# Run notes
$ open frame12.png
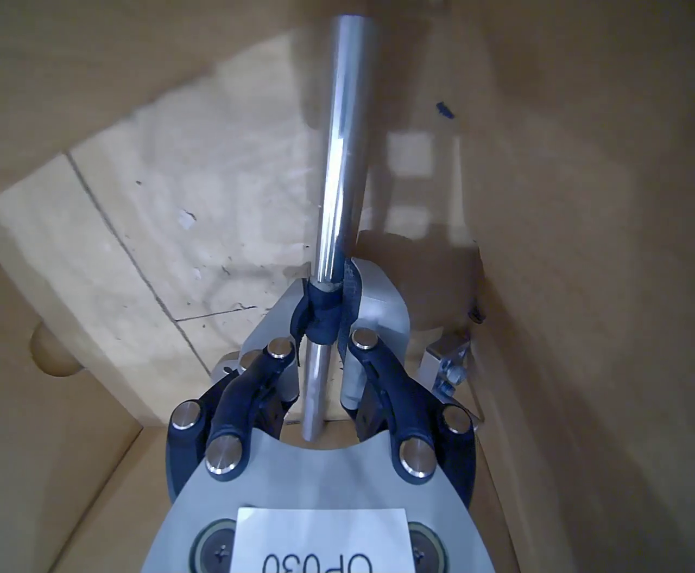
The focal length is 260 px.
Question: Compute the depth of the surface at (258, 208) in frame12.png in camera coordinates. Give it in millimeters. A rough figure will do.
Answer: 131 millimetres

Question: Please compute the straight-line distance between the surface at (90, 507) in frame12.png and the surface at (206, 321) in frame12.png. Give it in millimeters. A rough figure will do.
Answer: 202 millimetres

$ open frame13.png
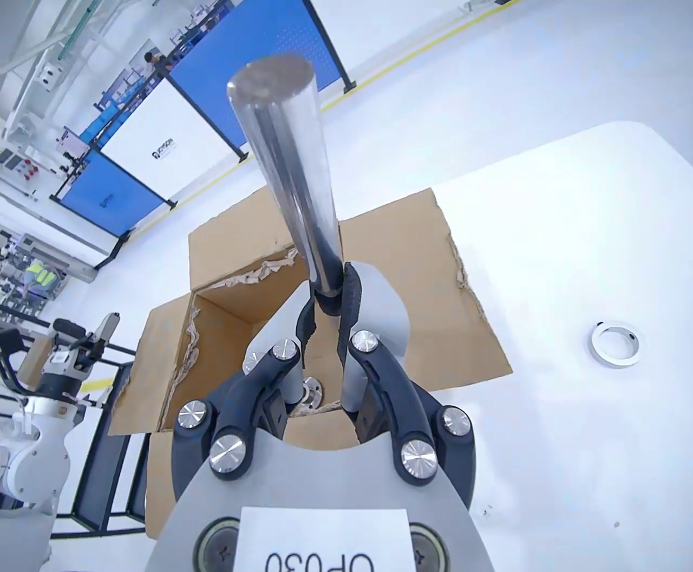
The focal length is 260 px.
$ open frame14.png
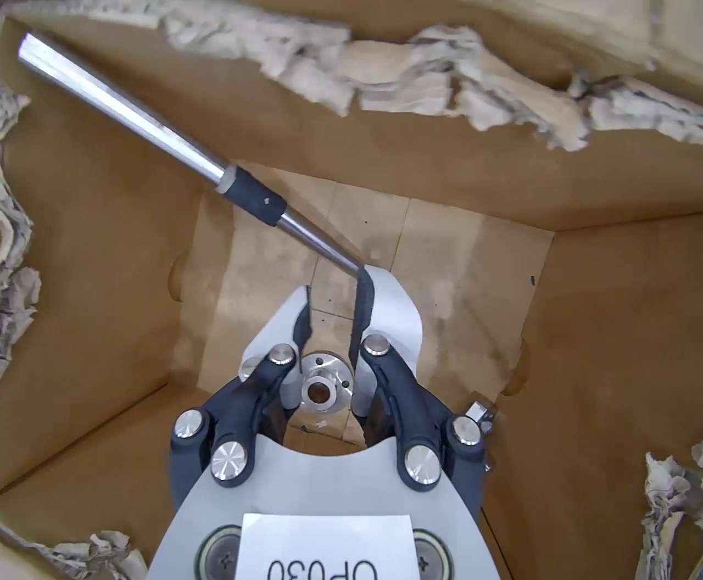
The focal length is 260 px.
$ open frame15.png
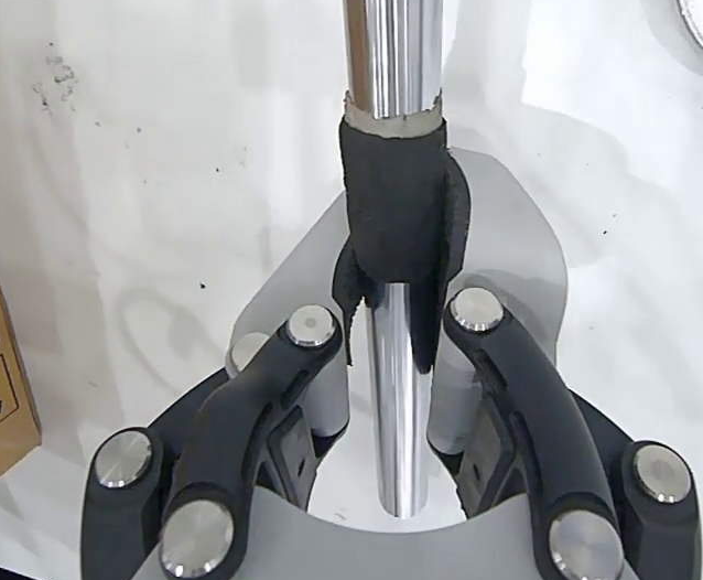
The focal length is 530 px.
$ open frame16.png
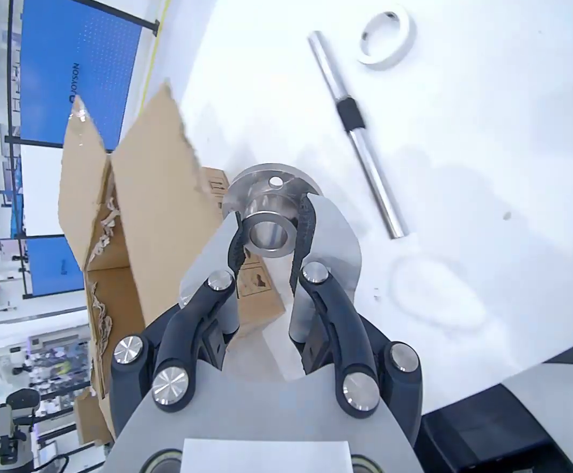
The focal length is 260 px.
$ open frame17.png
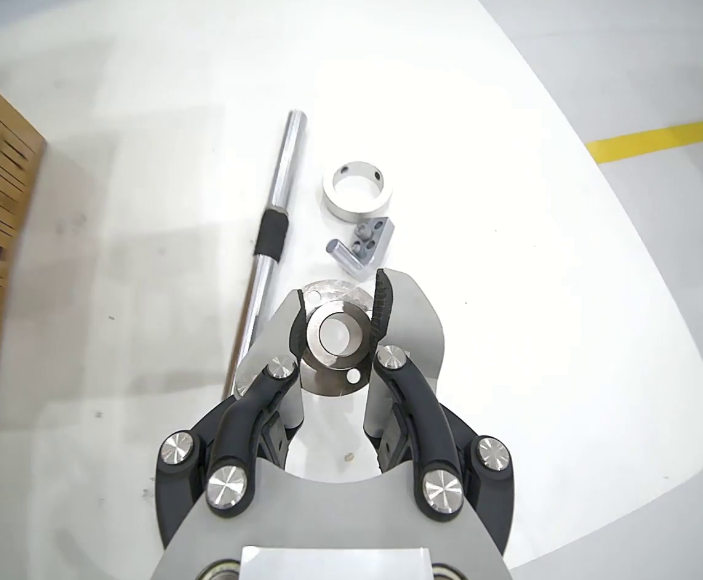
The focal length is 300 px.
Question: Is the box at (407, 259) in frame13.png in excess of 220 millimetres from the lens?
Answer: yes

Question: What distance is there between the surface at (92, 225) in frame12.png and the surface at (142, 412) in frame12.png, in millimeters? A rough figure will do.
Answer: 182 millimetres

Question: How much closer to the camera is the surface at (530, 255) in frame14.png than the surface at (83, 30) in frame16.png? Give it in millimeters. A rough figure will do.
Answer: 1660 millimetres

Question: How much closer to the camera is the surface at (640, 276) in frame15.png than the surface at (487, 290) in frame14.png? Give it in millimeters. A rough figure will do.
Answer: 88 millimetres

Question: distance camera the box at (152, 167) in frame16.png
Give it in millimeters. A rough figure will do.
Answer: 219 millimetres

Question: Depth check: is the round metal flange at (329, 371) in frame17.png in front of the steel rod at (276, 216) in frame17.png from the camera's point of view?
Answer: yes

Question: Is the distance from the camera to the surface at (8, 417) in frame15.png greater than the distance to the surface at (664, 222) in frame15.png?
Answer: yes

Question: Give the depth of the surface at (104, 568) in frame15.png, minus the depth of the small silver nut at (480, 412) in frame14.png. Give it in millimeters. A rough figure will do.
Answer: -131 millimetres

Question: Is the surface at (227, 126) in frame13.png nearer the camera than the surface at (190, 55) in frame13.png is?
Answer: no

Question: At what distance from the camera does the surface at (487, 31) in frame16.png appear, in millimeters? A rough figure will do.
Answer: 161 millimetres

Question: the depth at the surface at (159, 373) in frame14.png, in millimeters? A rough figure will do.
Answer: 239 millimetres

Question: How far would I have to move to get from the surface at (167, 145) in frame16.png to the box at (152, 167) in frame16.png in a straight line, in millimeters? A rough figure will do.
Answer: 28 millimetres

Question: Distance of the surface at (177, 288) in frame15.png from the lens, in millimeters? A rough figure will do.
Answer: 199 millimetres

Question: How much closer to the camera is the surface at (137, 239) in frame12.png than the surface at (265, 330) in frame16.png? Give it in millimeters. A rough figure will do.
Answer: 219 millimetres

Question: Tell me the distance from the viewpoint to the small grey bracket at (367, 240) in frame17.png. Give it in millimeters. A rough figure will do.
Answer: 191 millimetres

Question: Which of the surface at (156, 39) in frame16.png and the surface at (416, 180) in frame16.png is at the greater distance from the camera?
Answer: the surface at (156, 39) in frame16.png

